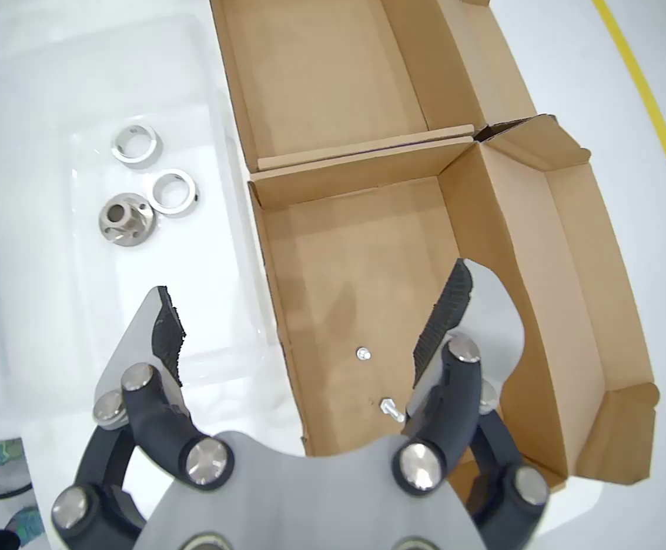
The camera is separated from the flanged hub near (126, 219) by 0.261m.
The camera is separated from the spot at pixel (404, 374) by 0.294m.
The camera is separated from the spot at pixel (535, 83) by 0.515m.
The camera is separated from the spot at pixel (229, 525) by 0.049m.
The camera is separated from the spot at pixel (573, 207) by 0.386m.
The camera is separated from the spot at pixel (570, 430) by 0.255m.
